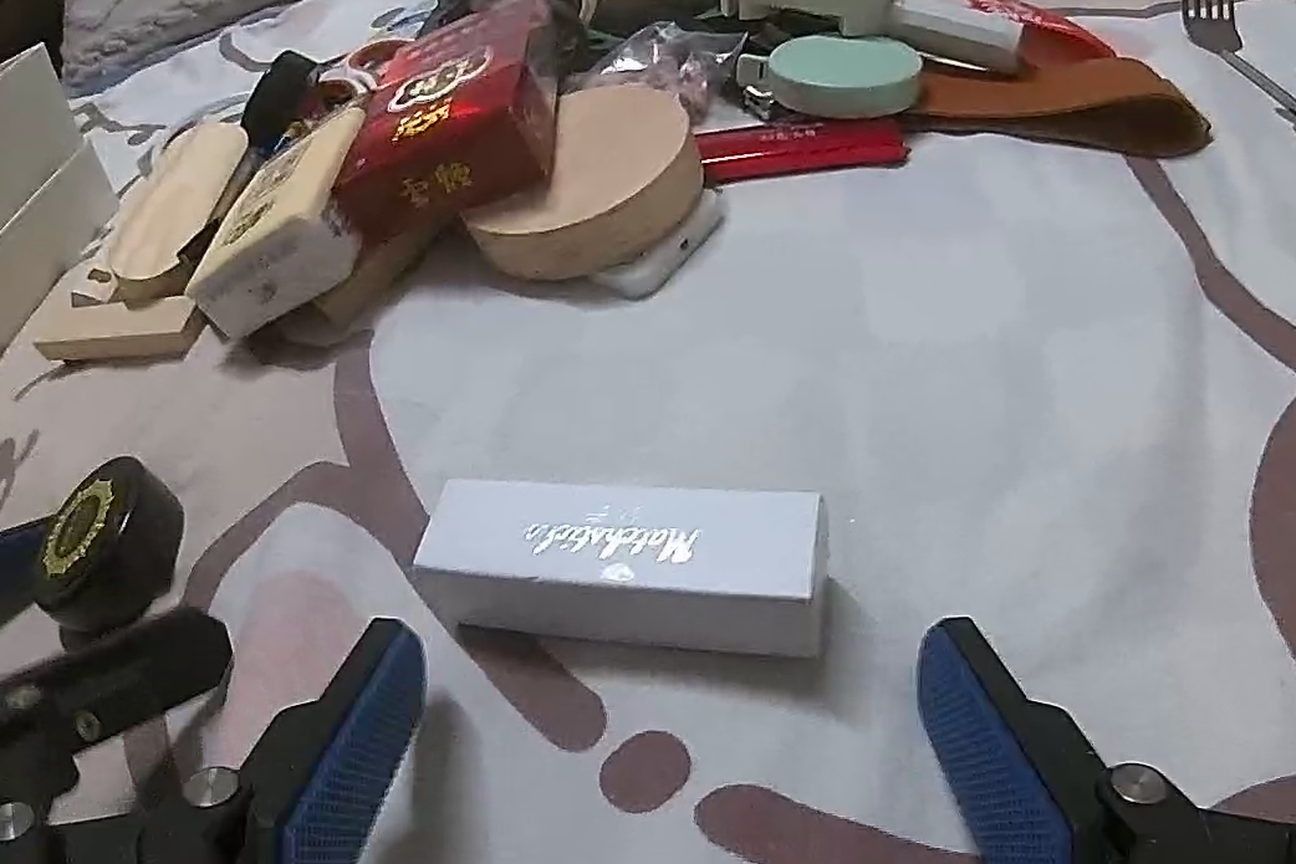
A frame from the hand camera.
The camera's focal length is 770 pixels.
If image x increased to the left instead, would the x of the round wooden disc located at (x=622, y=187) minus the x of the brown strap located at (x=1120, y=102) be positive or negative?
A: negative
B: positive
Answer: B
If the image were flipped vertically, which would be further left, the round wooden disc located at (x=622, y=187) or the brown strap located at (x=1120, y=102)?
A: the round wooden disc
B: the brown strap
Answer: A
